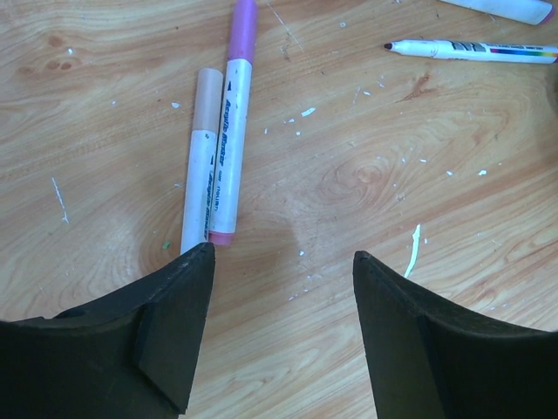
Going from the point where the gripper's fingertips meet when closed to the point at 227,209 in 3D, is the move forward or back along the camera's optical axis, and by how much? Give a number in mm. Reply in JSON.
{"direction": "forward", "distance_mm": 21}

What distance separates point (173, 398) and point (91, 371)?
0.164ft

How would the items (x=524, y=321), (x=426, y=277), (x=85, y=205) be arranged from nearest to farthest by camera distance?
(x=85, y=205) < (x=426, y=277) < (x=524, y=321)

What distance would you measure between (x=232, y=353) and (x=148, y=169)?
10.7 centimetres

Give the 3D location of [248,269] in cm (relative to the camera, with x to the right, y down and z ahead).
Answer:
(-1.9, 3.1, 18.5)

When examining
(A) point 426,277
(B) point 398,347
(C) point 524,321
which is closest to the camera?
(B) point 398,347

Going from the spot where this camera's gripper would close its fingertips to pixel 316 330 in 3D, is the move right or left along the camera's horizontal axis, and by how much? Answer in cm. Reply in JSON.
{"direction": "right", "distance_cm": 1.9}

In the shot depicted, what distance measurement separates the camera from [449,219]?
0.22 m

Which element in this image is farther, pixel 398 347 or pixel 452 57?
pixel 452 57

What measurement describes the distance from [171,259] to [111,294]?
0.281 ft

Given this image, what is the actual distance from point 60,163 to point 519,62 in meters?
0.28

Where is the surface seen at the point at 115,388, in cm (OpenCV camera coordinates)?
(-3.4, 3.5, 6.7)

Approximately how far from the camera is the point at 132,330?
0.07 m

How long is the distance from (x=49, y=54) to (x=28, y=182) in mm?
59

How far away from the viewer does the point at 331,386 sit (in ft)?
0.67

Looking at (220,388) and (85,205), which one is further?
(220,388)

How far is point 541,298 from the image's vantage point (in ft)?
0.80

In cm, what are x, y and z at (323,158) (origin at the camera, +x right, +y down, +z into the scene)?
(2.2, -3.1, 19.3)

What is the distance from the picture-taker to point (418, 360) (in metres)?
0.08

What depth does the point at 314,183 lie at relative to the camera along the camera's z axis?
0.19 meters

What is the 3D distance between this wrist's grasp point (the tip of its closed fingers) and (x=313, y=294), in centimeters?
5.7

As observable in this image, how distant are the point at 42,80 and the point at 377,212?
0.18 m

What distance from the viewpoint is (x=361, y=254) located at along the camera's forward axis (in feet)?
0.46

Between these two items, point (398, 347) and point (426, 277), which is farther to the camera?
point (426, 277)

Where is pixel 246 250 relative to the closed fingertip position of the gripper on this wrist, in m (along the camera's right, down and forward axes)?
(-0.020, 0.002, 0.035)

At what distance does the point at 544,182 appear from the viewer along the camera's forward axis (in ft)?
0.78

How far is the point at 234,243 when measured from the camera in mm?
182
